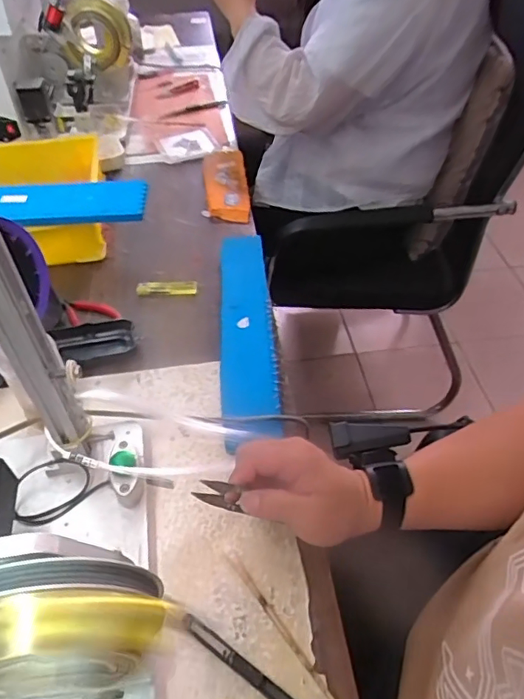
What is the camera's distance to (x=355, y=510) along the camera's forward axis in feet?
1.443

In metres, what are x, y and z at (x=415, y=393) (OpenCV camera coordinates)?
(0.443, 0.128, 1.532)

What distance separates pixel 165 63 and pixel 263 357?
2.761 ft

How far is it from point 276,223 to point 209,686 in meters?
0.745

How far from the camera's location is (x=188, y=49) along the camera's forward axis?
3.873 ft

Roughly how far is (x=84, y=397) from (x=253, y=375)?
188mm

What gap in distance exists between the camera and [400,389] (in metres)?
1.534

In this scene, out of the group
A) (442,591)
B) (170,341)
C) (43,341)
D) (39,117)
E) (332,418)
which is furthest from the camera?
(332,418)

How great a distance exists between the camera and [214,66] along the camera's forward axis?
3.676ft

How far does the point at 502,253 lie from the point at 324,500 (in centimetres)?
156.6

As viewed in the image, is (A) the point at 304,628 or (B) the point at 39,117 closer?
(A) the point at 304,628

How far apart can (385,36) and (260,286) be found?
46.0cm

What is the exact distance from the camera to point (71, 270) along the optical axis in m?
0.730

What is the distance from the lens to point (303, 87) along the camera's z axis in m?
0.835

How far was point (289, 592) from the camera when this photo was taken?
0.447 m

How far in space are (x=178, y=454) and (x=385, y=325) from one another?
1.240 metres

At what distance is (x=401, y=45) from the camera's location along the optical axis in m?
0.849

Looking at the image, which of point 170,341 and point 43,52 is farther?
point 43,52

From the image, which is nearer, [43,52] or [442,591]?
[442,591]

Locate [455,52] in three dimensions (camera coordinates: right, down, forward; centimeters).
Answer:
(33.7, -51.5, 93.9)

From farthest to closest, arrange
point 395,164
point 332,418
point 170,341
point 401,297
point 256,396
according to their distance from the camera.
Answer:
point 332,418, point 401,297, point 395,164, point 170,341, point 256,396

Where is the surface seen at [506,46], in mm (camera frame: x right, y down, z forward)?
(382, -472, 847)

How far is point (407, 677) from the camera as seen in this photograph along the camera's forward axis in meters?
0.452
